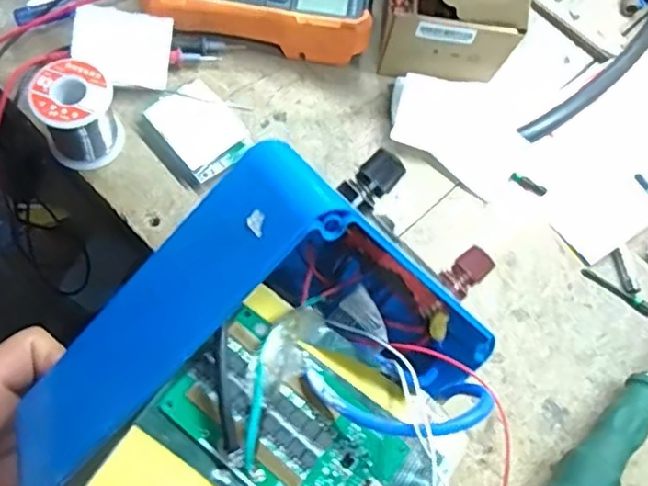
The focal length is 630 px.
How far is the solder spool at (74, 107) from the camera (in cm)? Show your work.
Edges: (48, 63), (108, 164)
Actual size ≈ 8.2 cm
Size in the image = √((108 − 48)² + (164 − 63)²) = 117 px
Depth = focal length × actual size / size in the image = 630 × 8.2 / 117 = 44.2 cm
